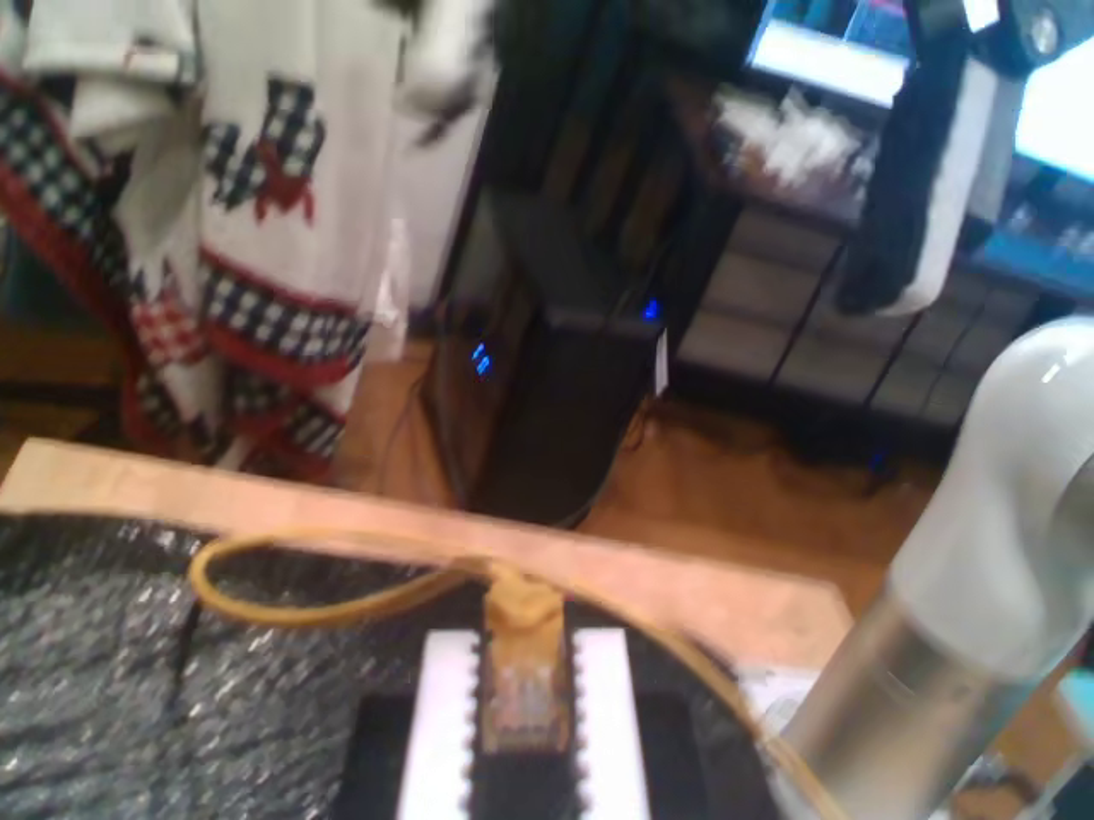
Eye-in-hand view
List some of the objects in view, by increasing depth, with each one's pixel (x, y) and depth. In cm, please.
1. white checkered towel: [209, 178]; 104.6 cm
2. black computer tower: [541, 366]; 177.6 cm

